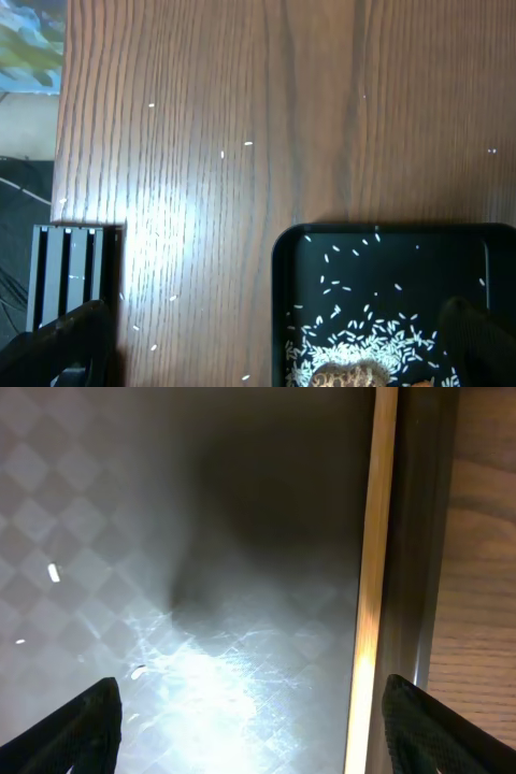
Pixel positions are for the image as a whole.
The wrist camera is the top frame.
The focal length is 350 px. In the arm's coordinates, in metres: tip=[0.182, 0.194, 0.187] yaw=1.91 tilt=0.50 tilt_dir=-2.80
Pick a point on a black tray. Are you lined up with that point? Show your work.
Black tray: at (468, 242)
Where the gripper would land: (276, 249)
Offset right in the picture ≈ 0.158 m
Offset up in the picture ≈ 0.005 m
Picture right, in the arm's axes = (cos(yaw), sin(yaw)) = (cos(1.91), sin(1.91)) = (-0.333, 0.943)
Picture up, in the arm's axes = (-sin(yaw), cos(yaw)) = (-0.943, -0.333)
Move = offset right * picture right + offset up * picture up = 0.158 * (-0.333, 0.943) + 0.005 * (-0.943, -0.333) = (-0.057, 0.147) m
Target = tip + move = (0.182, 0.194) + (-0.057, 0.147) = (0.125, 0.341) m
Distance to move = sqrt((-0.057)^2 + 0.147^2) = 0.158 m
Lined up (within 0.02 m)? 0.158 >= 0.02, so no
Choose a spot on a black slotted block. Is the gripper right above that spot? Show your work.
Black slotted block: at (75, 268)
Where the gripper would land: (276, 249)
Offset right in the picture ≈ -0.163 m
Offset up in the picture ≈ -0.018 m
Picture right, in the arm's axes = (cos(yaw), sin(yaw)) = (cos(1.91), sin(1.91)) = (-0.333, 0.943)
Picture up, in the arm's axes = (-sin(yaw), cos(yaw)) = (-0.943, -0.333)
Move = offset right * picture right + offset up * picture up = -0.163 * (-0.333, 0.943) + (-0.018) * (-0.943, -0.333) = (0.071, -0.148) m
Target = tip + move = (0.182, 0.194) + (0.071, -0.148) = (0.253, 0.046) m
Distance to move = sqrt(0.071^2 + (-0.148)^2) = 0.164 m
Lined up (within 0.02 m)? 0.164 >= 0.02, so no
